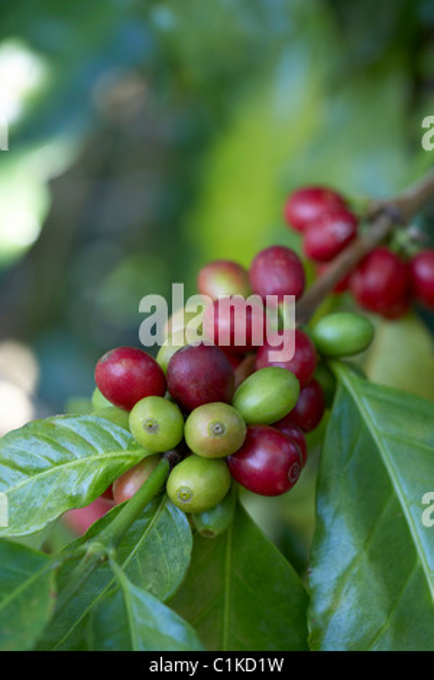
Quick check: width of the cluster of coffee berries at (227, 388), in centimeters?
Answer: ~4.5 cm
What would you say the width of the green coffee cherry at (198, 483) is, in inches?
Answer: ~0.4 in
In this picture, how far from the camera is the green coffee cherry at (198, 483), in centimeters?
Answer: ~22.0 cm
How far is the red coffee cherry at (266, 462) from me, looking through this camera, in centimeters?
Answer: ~22.3 cm
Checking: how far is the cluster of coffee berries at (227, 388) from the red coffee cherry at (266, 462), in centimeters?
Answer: ~1.9 cm
